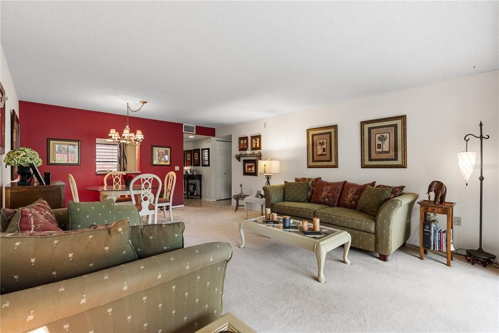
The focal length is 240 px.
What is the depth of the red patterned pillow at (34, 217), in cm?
144.1
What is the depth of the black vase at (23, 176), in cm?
261.7
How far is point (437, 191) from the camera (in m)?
2.939
